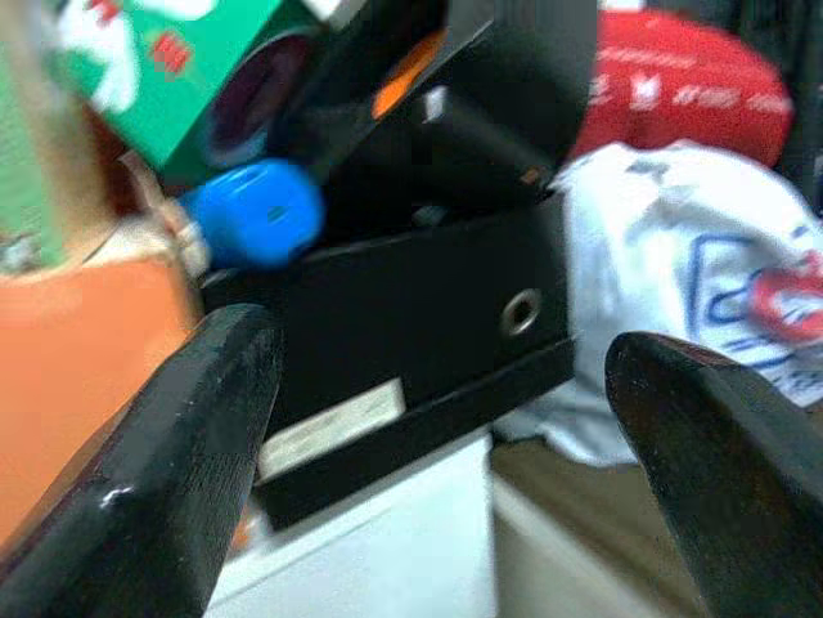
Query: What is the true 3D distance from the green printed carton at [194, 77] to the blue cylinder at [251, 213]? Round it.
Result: 5 in
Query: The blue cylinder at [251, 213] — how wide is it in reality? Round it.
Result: 2 in
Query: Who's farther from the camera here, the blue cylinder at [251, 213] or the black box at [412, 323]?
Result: the black box
